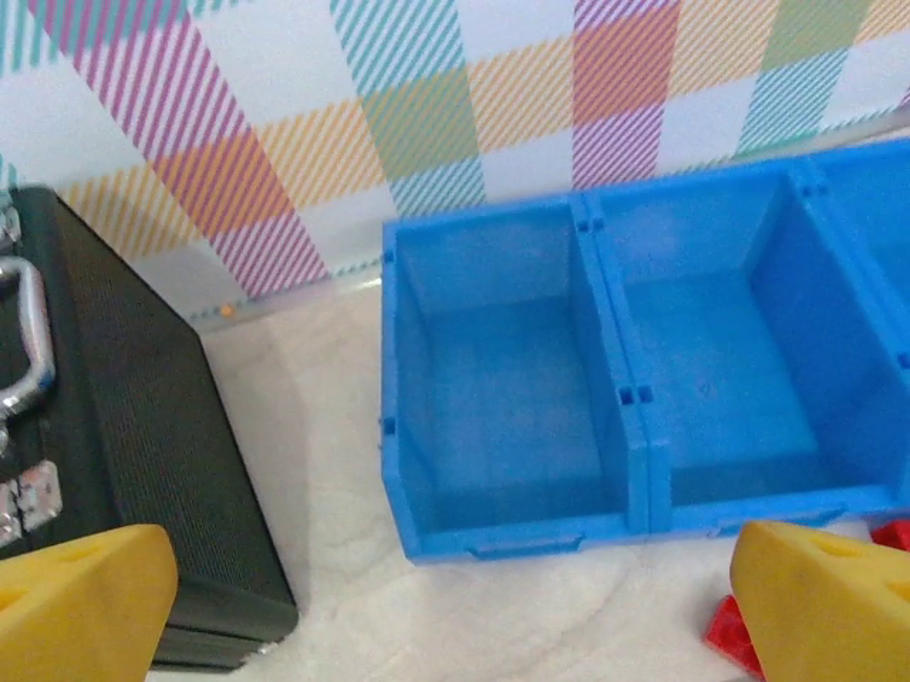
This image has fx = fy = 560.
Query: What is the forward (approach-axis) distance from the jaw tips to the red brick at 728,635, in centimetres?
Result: About 15.2 cm.
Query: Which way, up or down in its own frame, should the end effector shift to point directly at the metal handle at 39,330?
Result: Down.
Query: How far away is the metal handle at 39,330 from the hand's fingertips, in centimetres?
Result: About 27.5 cm.
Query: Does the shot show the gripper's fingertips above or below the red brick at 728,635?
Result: Above.
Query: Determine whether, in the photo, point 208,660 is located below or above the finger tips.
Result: Below.
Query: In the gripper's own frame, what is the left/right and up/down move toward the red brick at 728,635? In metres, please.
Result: Right 0.169 m and down 0.231 m.
